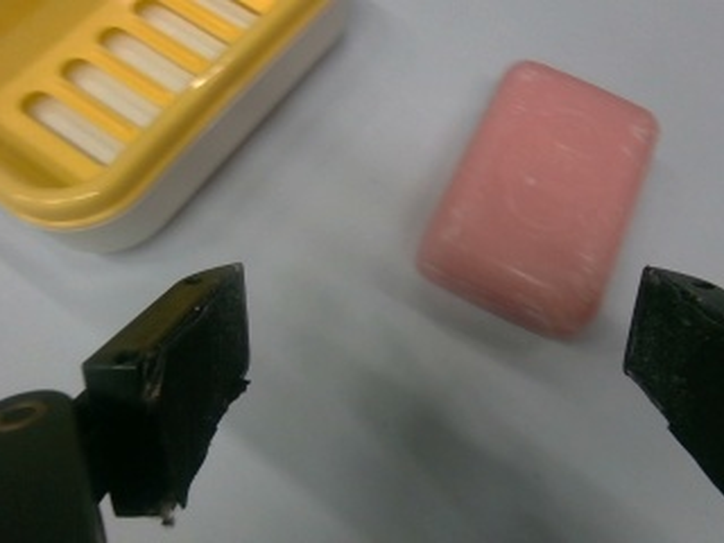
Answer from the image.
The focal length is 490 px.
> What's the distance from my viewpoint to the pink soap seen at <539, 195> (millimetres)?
138 mm
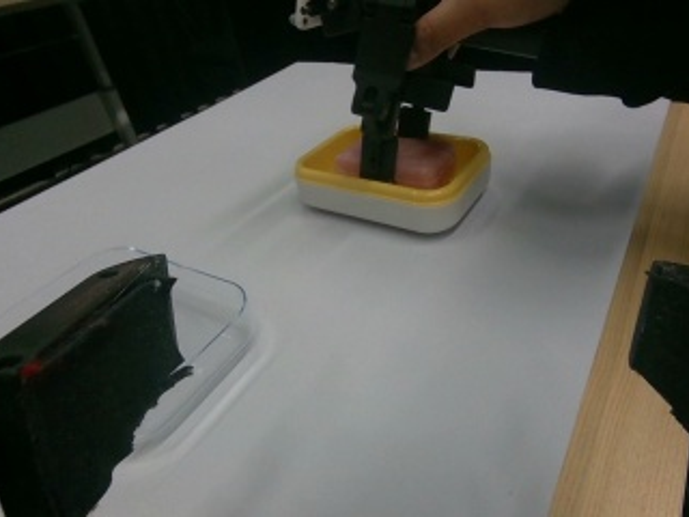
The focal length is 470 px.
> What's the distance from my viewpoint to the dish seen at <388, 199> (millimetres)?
309 mm
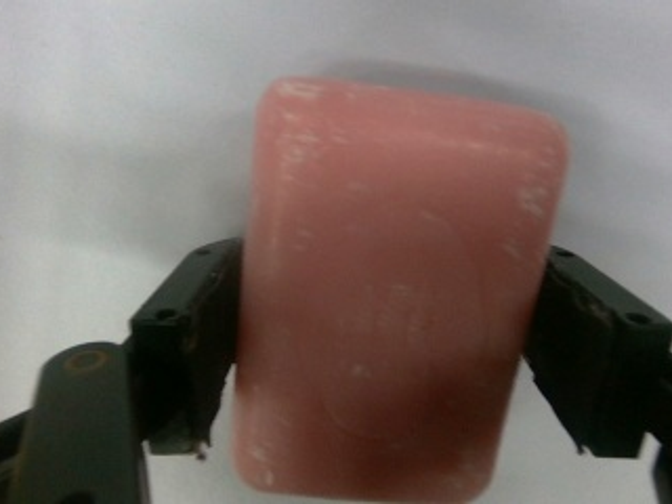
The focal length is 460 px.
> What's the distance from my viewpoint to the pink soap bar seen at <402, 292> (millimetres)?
67 mm
